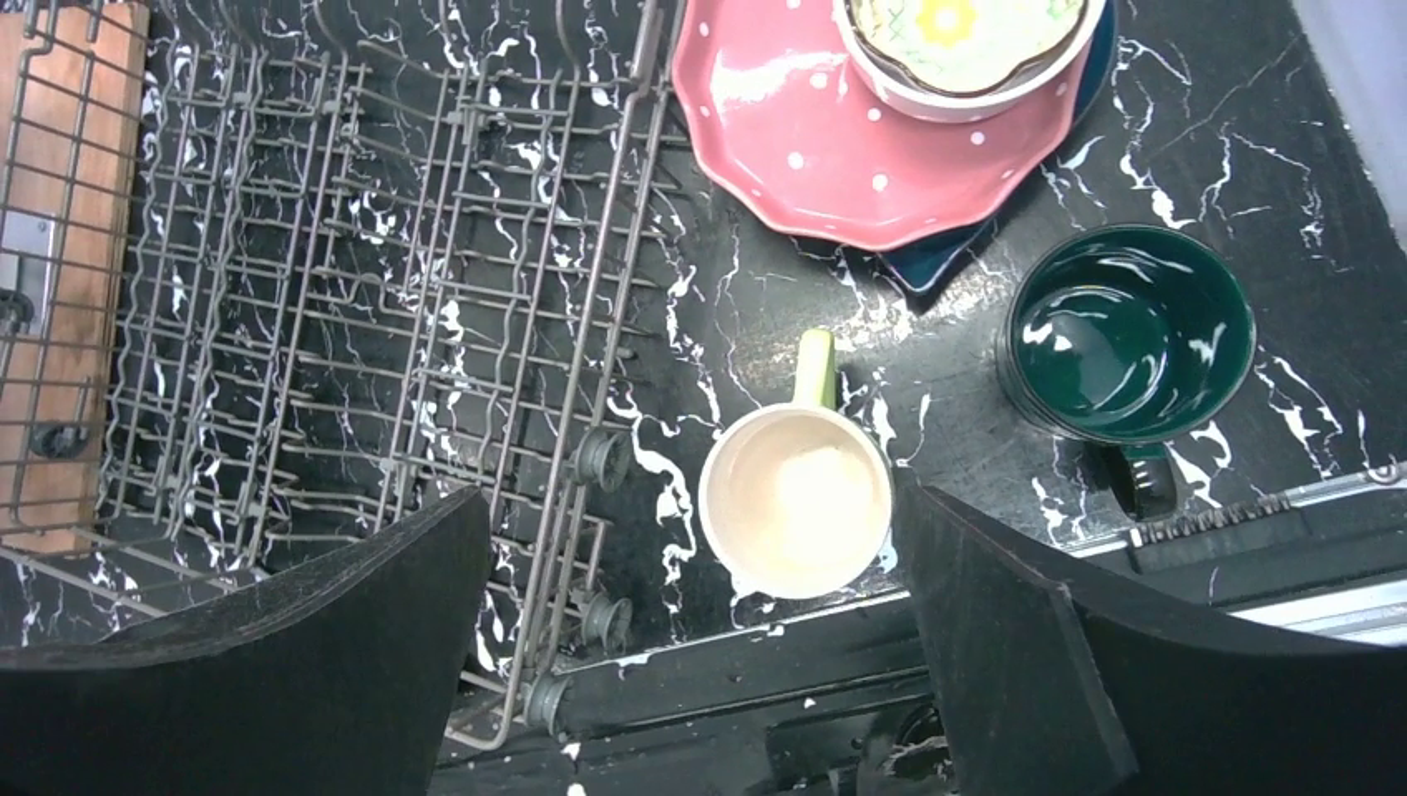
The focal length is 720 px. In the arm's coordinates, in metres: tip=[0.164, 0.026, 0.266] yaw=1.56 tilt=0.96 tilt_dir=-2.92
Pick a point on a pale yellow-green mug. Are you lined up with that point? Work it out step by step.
Pale yellow-green mug: pixel (793, 481)
Where the gripper would land if it went straight down: (805, 465)
Error right in the picture ≈ -0.006 m
Error up in the picture ≈ -0.008 m
Picture right, in the arm's axes = (cos(yaw), sin(yaw)) = (cos(1.56), sin(1.56)) = (0.011, 1.000)
Picture up, in the arm's axes = (-sin(yaw), cos(yaw)) = (-1.000, 0.011)
Move = error right × picture right + error up × picture up = -0.006 × (0.011, 1.000) + (-0.008) × (-1.000, 0.011) = (0.008, -0.006) m
Goal = tip + move = (0.164, 0.026) + (0.008, -0.006) = (0.172, 0.020) m
Distance to move = √(0.008² + (-0.006)²) = 0.010 m
Lined up (within 0.02 m)? 0.010 < 0.02, so yes
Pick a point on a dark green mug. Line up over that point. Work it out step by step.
Dark green mug: pixel (1125, 335)
Where the gripper would land if it went straight down: (805, 465)
Error right in the picture ≈ 0.145 m
Error up in the picture ≈ 0.062 m
Picture right, in the arm's axes = (cos(yaw), sin(yaw)) = (cos(1.56), sin(1.56)) = (0.011, 1.000)
Picture up, in the arm's axes = (-sin(yaw), cos(yaw)) = (-1.000, 0.011)
Move = error right × picture right + error up × picture up = 0.145 × (0.011, 1.000) + 0.062 × (-1.000, 0.011) = (-0.060, 0.146) m
Goal = tip + move = (0.164, 0.026) + (-0.060, 0.146) = (0.104, 0.172) m
Distance to move = √((-0.060)² + 0.146²) = 0.158 m
Lined up to begin with (within 0.02 m)? 0.158 ≥ 0.02, so no
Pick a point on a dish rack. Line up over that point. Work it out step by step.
Dish rack: pixel (379, 291)
Where the gripper would land if it went straight down: (805, 465)
Error right in the picture ≈ -0.305 m
Error up in the picture ≈ 0.114 m
Picture right, in the arm's axes = (cos(yaw), sin(yaw)) = (cos(1.56), sin(1.56)) = (0.011, 1.000)
Picture up, in the arm's axes = (-sin(yaw), cos(yaw)) = (-1.000, 0.011)
Move = error right × picture right + error up × picture up = -0.305 × (0.011, 1.000) + 0.114 × (-1.000, 0.011) = (-0.117, -0.304) m
Goal = tip + move = (0.164, 0.026) + (-0.117, -0.304) = (0.047, -0.278) m
Distance to move = √((-0.117)² + (-0.304)²) = 0.326 m
Lined up to begin with (within 0.02 m)? 0.326 ≥ 0.02, so no
